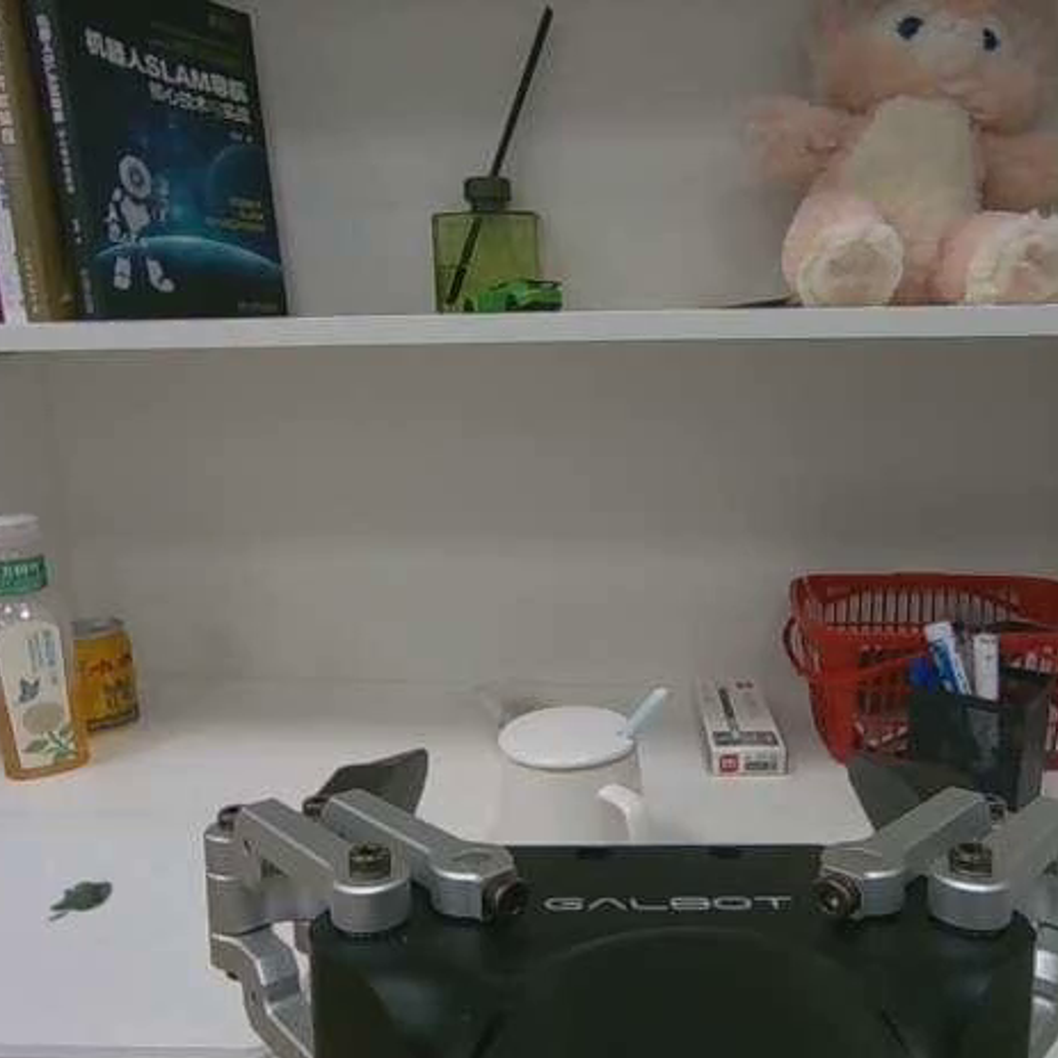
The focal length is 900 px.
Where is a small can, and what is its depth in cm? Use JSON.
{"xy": [103, 650], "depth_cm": 77.1}
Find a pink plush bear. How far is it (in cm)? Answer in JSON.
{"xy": [917, 147], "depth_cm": 64.1}
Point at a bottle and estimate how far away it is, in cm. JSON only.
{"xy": [28, 638], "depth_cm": 68.0}
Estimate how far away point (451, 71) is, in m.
0.762
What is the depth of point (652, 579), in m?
0.853
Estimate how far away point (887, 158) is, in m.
0.642
